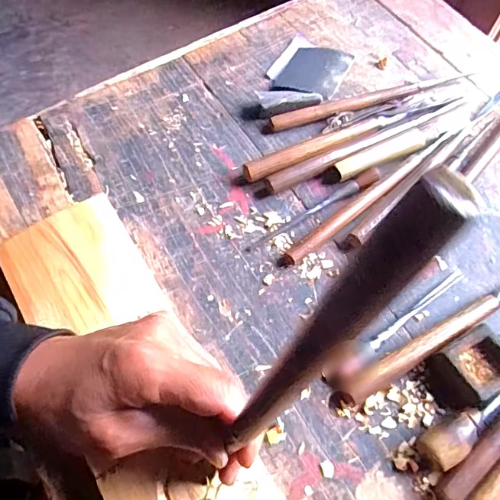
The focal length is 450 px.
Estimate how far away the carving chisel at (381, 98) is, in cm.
47.8
